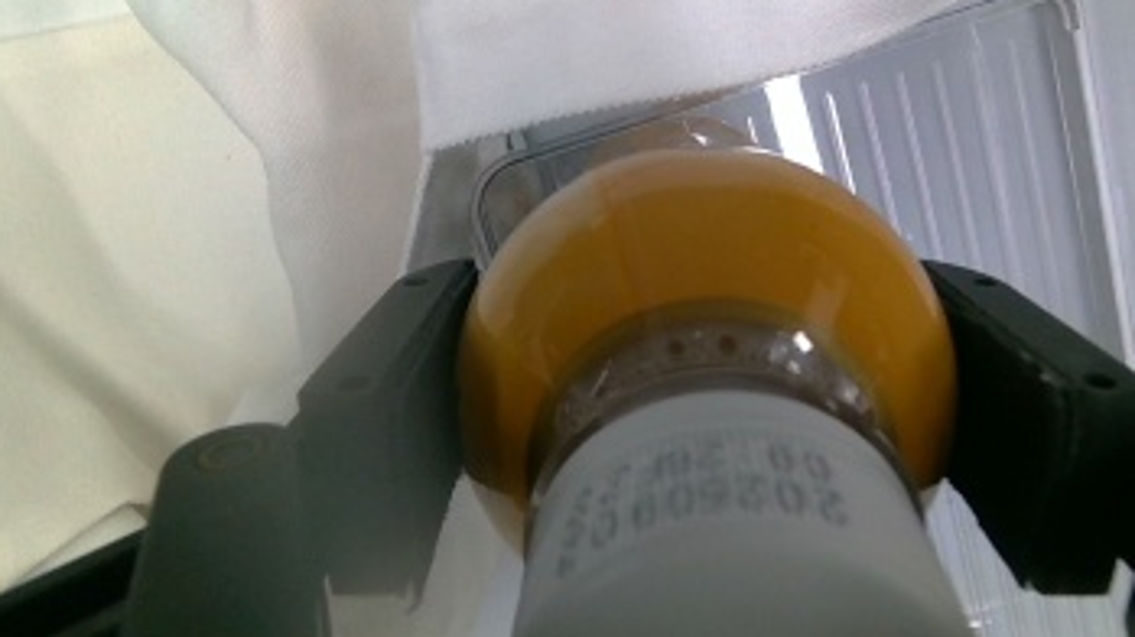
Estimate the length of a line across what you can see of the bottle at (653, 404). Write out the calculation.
Actual span ≈ 5.6 cm
Endpoints: (463, 409), (951, 398)
Apparent span = √((951 − 463)² + (409 − 398)²) = 488 px
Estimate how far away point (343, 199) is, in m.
0.14
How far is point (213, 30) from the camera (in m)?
0.13
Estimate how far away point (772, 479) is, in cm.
5.4
